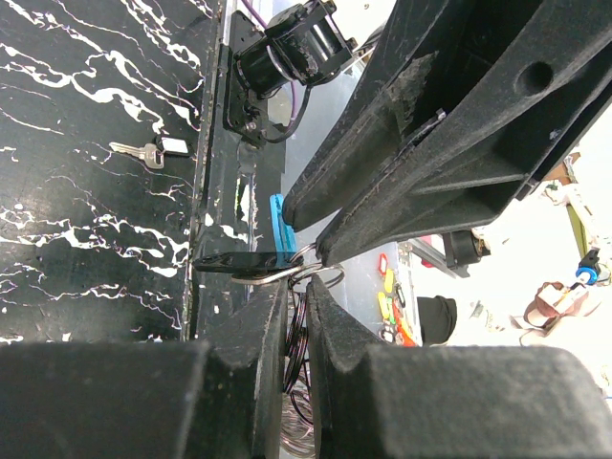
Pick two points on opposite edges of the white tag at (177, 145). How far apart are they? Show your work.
Actual span ~ 2.6 cm
Edge pixels: (162, 143), (187, 147)
Span in pixels = sqrt((187 - 162)**2 + (147 - 143)**2) = 25 px
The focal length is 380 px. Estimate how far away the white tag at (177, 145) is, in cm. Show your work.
Distance from the camera = focal length * actual span / span in pixels = 380 * 2.6 / 25 = 39.5 cm
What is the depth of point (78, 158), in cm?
30.3
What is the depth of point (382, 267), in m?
0.72
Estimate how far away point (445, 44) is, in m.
0.13
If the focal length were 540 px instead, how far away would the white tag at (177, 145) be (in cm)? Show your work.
Distance from the camera = focal length * actual span / span in pixels = 540 * 2.6 / 25 = 56.2 cm
